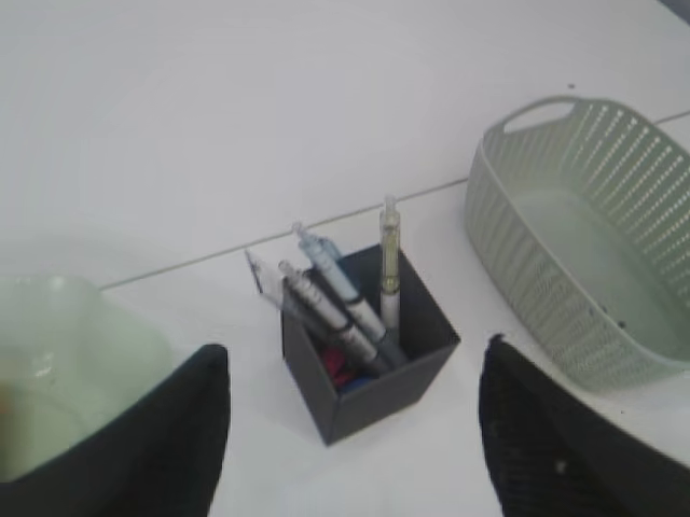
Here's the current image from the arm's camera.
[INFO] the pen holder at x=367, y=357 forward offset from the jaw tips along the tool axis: 16.8 centimetres
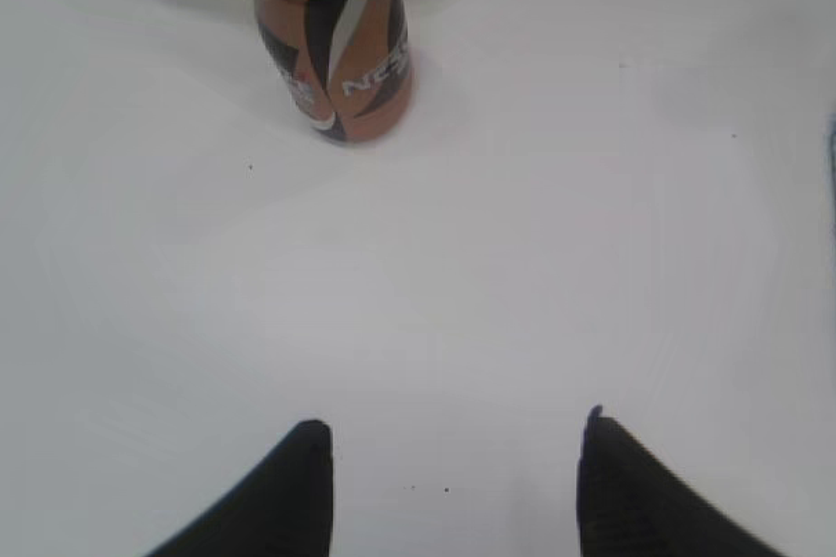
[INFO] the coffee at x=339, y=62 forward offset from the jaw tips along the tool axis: 16.7 centimetres
